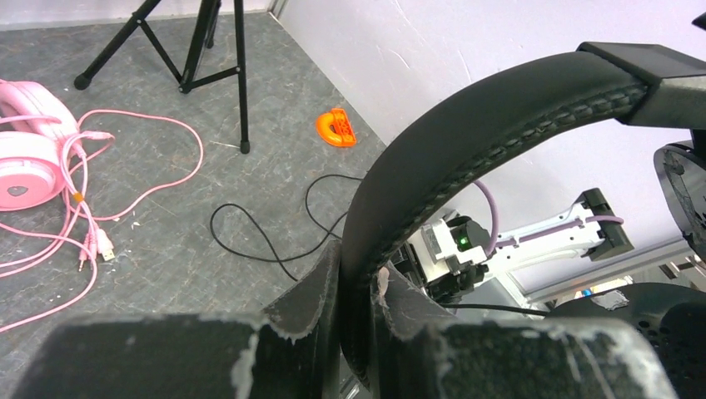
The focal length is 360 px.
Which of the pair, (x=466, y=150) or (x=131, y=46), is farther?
(x=131, y=46)

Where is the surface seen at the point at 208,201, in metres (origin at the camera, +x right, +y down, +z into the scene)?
(-0.246, 0.001, 0.589)

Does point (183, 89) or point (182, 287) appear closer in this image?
point (182, 287)

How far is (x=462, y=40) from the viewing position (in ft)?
2.465

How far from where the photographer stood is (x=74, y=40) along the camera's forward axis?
0.599 meters

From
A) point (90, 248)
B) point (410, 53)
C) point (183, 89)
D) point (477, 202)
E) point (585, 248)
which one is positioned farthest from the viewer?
point (477, 202)

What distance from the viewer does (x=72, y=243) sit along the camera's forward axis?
1.505 feet

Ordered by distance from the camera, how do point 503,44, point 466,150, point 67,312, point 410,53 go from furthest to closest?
point 410,53 → point 503,44 → point 67,312 → point 466,150

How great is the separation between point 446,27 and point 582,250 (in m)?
0.514

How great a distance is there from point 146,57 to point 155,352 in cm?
78.1

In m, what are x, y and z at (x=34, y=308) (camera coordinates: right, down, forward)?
(-0.372, 0.124, 0.409)

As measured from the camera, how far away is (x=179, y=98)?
65.5cm

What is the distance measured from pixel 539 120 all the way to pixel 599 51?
0.085 feet

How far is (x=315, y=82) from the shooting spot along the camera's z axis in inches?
35.25

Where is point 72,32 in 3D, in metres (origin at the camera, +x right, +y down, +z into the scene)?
(-0.486, -0.285, 0.604)

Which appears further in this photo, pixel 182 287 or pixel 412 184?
pixel 182 287

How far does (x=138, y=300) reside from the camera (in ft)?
1.532

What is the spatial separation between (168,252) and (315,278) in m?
0.497

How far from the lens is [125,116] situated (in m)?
0.581

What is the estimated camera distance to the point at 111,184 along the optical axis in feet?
1.706

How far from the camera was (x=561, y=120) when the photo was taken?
7.7 cm

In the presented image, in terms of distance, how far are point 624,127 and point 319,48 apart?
2.353ft

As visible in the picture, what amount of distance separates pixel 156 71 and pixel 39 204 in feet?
1.062
